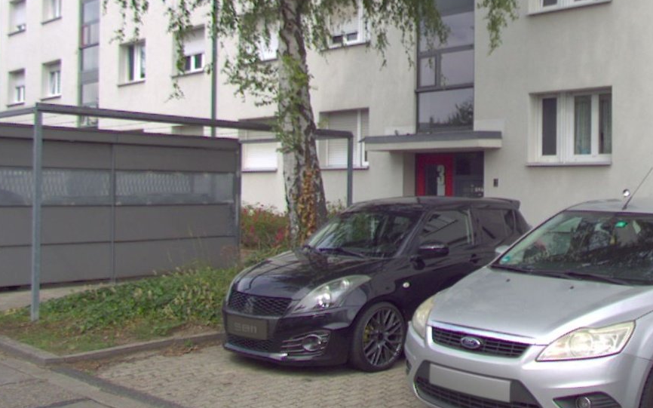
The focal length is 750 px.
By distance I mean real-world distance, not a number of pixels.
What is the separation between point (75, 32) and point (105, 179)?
58.2ft

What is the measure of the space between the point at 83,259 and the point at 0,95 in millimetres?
24179

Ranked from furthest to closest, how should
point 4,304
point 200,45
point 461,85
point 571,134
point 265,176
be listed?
point 200,45, point 265,176, point 461,85, point 571,134, point 4,304

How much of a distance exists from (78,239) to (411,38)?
609cm

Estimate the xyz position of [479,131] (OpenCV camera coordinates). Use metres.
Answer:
(2.95, -1.35, 14.29)

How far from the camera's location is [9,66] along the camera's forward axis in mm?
32918

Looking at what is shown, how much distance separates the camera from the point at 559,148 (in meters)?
13.2

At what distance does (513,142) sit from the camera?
44.8ft

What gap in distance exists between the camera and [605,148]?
41.8 ft

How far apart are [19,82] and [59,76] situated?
13.5ft

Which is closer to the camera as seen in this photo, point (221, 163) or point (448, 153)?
point (221, 163)

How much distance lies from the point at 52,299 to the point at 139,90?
14658 mm

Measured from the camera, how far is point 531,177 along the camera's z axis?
1336 centimetres

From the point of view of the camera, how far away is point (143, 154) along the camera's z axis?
12.6 m

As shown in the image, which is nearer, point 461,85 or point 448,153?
point 448,153

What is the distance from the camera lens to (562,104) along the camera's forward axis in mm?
13136

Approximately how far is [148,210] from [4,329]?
4.21 meters

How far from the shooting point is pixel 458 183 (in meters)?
15.2

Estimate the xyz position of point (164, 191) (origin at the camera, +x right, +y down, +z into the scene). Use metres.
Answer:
(-2.54, -0.21, 12.84)

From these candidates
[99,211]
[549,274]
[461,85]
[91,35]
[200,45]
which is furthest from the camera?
[91,35]

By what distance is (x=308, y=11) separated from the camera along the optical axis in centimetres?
915

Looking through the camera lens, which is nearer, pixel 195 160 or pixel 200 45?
pixel 195 160

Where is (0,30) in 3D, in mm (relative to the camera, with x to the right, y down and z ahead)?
(-13180, -7018, 33735)
